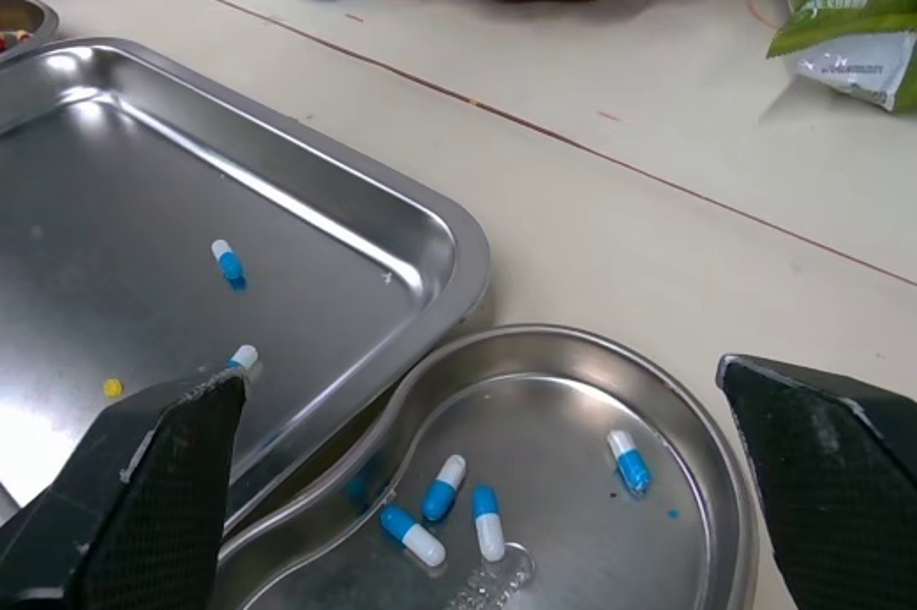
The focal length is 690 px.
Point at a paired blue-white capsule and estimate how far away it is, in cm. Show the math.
Position in the image: (628, 461)
Edge pixels: (613, 430), (645, 493)
Apparent size = sqrt((645 - 613)^2 + (493 - 430)^2) = 71 px
True size: about 2.1 cm
Distance from the camera = focal length * true size / apparent size = 690 * 2.1 / 71 = 20.4 cm
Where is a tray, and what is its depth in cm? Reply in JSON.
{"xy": [41, 210], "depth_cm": 31.5}
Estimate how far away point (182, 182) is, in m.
0.33
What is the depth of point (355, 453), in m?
0.20
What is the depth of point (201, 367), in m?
0.25
